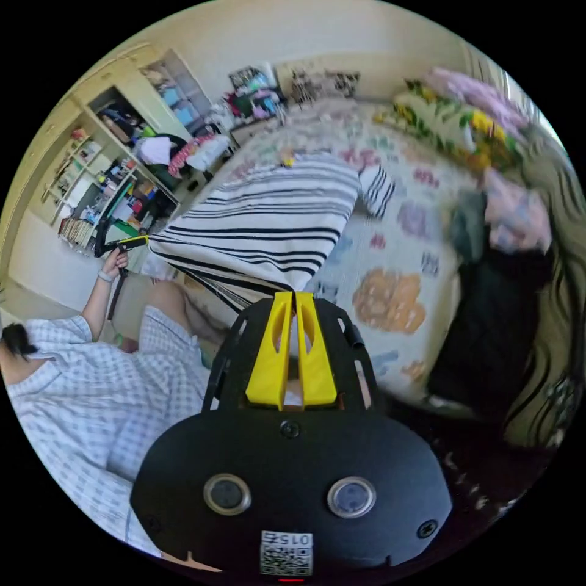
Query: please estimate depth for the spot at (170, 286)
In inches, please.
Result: 25.7 inches
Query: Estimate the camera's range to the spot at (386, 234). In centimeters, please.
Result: 48.9 centimeters
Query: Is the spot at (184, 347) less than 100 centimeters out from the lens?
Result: yes
